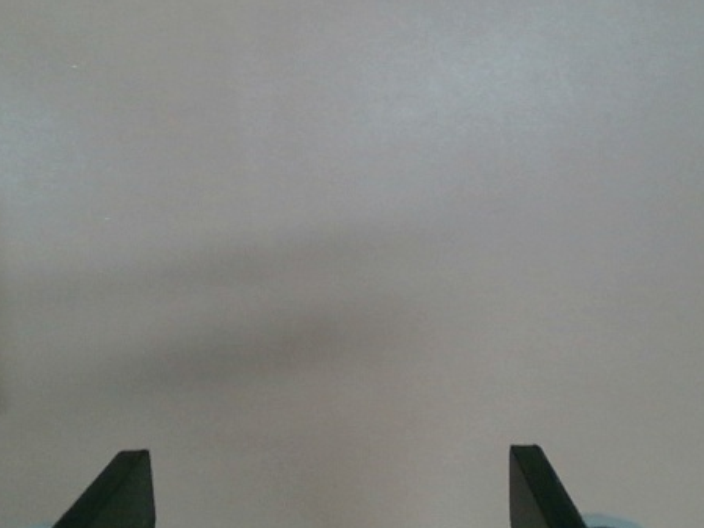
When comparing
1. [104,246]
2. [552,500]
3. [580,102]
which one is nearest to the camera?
[552,500]

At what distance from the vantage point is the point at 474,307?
0.628 metres

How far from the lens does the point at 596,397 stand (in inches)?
25.08

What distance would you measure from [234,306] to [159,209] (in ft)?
0.418

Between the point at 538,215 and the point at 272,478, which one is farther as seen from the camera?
the point at 272,478

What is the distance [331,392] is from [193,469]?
179 millimetres

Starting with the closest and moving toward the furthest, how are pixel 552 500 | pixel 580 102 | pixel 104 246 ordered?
pixel 552 500
pixel 580 102
pixel 104 246

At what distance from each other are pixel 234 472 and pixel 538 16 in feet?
1.881

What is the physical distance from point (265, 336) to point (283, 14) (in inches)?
12.90

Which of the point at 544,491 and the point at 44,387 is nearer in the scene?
the point at 544,491

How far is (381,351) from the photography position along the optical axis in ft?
2.112

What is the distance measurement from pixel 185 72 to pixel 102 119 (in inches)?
3.92

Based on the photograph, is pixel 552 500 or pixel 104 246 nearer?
pixel 552 500

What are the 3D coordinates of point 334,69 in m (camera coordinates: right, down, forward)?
(-0.017, -0.193, 0.594)

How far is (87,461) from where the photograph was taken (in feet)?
2.268

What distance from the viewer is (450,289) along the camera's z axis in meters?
0.626

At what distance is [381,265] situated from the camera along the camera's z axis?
62.7cm

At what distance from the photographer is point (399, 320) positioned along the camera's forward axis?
63.6cm

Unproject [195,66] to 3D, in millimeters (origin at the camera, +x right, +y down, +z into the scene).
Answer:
(-157, -198, 603)

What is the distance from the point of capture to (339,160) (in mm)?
610

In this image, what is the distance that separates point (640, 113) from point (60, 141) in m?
0.587

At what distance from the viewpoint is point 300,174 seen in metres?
0.615

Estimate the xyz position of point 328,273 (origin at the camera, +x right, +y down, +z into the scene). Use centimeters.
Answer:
(-2.4, 0.9, 63.2)
